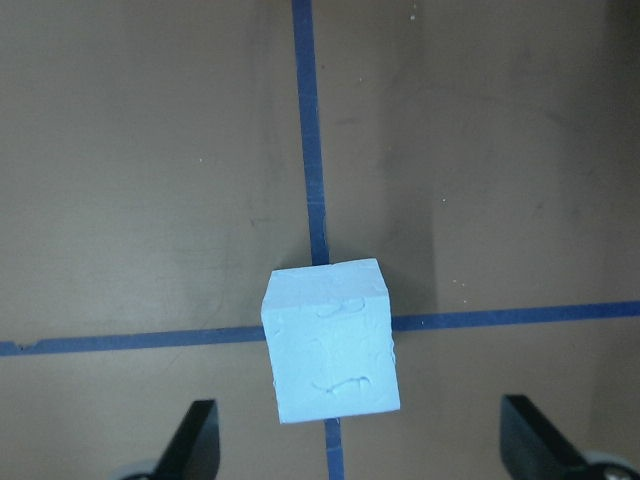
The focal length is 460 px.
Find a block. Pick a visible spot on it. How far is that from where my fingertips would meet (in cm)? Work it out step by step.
Where the fingertips would meet: pixel (356, 408), depth ≈ 16.0 cm
Block: pixel (327, 312), depth ≈ 21.3 cm
Forward = object depth − fingertip depth = 21.3 − 16.0 = 5.3 cm
Right of the fingertips ≈ -0.9 cm
Down from the fingertips ≈ -2.5 cm
Straight-line distance = √(forward² + right² + down²) = √(5.3² + (-0.9)² + (-2.5)²) = 5.9 cm
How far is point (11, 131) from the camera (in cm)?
25.0
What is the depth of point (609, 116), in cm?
24.7
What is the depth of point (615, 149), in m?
0.251
